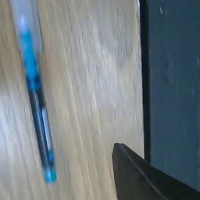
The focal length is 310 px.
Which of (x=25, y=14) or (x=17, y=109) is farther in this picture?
(x=17, y=109)

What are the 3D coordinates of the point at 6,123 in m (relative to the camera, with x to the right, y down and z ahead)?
(-0.065, 0.017, 0.208)

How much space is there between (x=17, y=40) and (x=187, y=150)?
6.22 inches

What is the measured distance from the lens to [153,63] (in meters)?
0.22

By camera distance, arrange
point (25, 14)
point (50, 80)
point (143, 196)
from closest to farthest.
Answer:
point (143, 196)
point (25, 14)
point (50, 80)

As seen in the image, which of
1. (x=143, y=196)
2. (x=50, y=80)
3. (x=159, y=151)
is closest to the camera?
(x=143, y=196)

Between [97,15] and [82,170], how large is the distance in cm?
11.6

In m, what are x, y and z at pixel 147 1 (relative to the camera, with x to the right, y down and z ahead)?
(0.030, -0.063, 0.202)

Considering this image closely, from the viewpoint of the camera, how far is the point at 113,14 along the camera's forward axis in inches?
7.81

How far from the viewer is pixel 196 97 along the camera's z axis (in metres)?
0.24

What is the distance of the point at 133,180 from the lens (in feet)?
0.34

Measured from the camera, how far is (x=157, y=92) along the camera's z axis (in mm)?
228

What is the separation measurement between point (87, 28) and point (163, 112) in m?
0.09

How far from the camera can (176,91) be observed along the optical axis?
0.23m

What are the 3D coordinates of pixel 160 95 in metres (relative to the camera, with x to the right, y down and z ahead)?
(0.043, -0.003, 0.229)

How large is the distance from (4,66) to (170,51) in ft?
0.37

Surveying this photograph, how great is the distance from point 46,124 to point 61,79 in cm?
3.3

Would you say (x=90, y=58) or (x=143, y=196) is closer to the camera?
(x=143, y=196)

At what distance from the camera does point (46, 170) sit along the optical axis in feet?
0.72

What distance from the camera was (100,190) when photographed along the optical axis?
0.25 metres

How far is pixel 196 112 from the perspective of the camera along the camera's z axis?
0.790 ft

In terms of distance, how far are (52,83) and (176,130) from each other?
105 millimetres

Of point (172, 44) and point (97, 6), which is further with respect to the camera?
point (172, 44)
